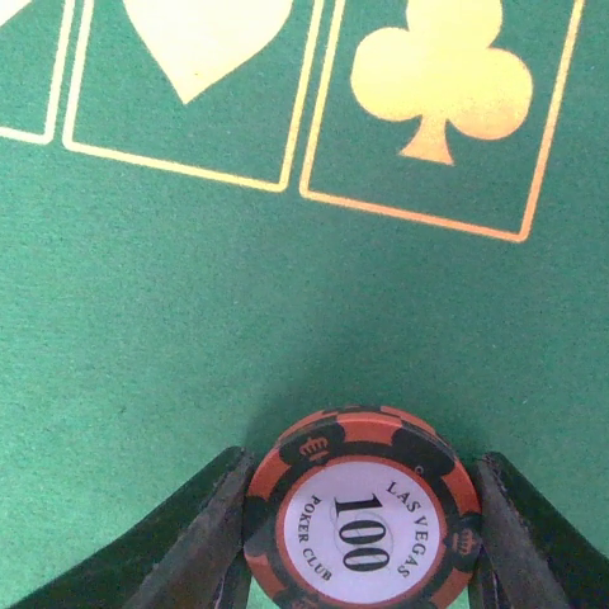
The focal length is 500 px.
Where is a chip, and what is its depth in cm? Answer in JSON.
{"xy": [364, 513], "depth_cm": 8.0}
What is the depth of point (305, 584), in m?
0.082
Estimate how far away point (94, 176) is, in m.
0.093
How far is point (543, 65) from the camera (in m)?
0.088
